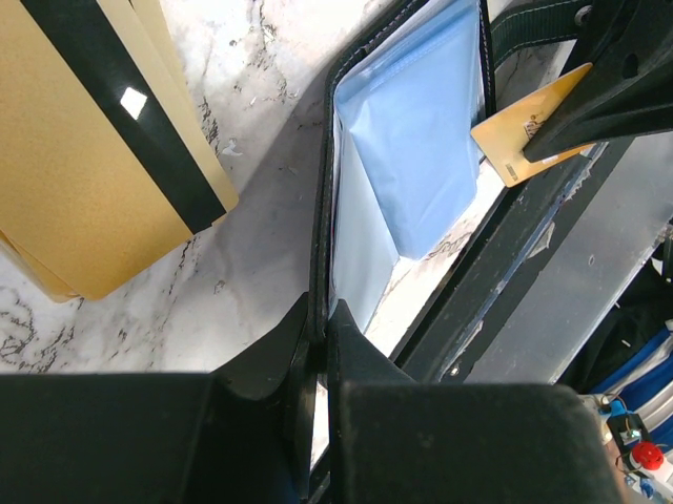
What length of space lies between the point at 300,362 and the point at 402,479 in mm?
60

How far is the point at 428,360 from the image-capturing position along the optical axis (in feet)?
1.042

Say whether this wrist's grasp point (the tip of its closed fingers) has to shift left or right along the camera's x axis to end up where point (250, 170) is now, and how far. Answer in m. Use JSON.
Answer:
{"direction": "left", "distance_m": 0.023}

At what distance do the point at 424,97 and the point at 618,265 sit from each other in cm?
55.7

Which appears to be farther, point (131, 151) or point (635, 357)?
point (635, 357)

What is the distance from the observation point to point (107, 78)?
9.6 cm

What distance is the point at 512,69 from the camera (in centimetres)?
20.0

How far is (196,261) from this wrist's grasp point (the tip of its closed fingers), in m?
0.047

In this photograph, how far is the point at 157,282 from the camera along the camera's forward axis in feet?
0.448

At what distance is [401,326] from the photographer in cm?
26.1

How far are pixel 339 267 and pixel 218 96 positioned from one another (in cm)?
7.0

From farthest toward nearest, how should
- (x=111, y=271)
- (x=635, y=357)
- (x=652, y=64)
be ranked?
(x=635, y=357)
(x=652, y=64)
(x=111, y=271)

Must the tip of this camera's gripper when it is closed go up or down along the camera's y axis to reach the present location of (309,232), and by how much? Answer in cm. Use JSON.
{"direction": "up", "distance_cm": 2.9}

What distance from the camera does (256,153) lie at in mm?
136

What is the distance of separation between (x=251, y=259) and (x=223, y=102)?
0.059 m

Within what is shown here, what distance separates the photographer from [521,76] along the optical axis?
0.207 meters

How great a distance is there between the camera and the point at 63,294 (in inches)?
4.52

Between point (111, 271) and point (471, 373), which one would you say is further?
point (471, 373)

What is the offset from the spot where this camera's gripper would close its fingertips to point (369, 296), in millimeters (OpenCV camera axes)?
(20, -1, 37)

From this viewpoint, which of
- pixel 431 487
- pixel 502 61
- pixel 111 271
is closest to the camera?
pixel 431 487

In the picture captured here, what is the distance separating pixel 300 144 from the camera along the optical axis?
0.145 m

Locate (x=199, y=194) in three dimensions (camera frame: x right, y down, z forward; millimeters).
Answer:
(-42, -19, 125)

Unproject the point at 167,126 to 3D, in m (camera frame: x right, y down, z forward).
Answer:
(-0.046, -0.035, 0.109)

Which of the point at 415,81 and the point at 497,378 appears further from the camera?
the point at 497,378

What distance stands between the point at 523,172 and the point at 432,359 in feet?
0.524

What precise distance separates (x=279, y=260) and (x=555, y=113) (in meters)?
0.145

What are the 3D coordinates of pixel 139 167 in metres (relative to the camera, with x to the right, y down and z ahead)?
(-0.054, -0.024, 0.110)
